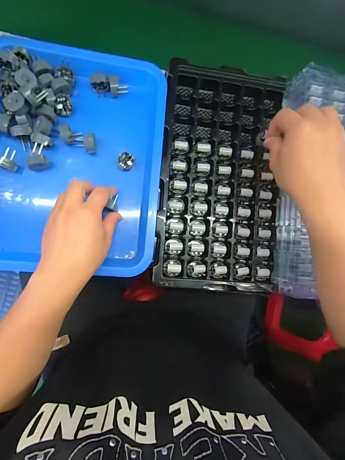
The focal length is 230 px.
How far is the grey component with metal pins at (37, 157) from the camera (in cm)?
34.7
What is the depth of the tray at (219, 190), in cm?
38.5
